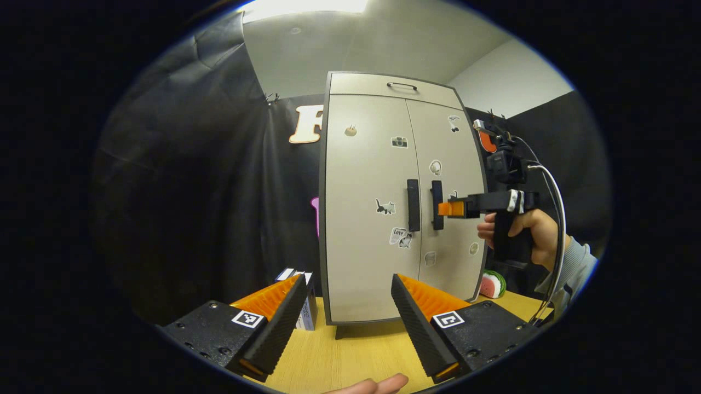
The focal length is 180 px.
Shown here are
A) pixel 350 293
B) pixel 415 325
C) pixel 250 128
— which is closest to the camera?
pixel 415 325

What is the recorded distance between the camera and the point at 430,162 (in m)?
0.453

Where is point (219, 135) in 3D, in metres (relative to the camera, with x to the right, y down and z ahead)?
(-0.465, -0.258, 0.459)

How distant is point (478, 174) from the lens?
46.4cm

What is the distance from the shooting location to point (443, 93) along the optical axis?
49.9 cm

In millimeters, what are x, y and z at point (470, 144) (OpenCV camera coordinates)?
(418, -217, 473)

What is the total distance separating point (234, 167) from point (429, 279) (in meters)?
0.852

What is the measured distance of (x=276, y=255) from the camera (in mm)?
822

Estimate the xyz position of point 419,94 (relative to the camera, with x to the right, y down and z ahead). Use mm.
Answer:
(253, -432, 490)

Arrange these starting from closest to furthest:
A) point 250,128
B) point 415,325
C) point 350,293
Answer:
point 415,325
point 350,293
point 250,128

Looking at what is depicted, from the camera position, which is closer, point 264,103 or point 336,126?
point 336,126

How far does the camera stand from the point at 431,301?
0.299ft

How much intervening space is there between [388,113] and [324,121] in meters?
0.195

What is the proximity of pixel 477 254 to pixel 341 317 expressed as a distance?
1.590ft

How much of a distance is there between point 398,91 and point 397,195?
1.381 feet

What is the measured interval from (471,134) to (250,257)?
1.093m

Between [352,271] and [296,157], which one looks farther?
[296,157]

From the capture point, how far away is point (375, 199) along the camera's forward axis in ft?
1.417

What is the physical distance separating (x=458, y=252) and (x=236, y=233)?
834 millimetres

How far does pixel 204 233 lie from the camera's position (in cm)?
41.7

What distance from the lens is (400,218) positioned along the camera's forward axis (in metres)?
0.433

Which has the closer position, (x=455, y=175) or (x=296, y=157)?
(x=455, y=175)

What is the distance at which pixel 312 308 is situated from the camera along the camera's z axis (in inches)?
21.32
